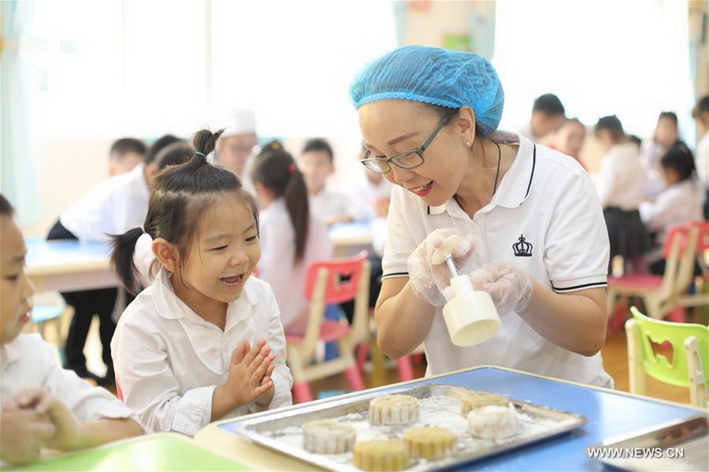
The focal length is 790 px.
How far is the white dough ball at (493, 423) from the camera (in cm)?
108.3
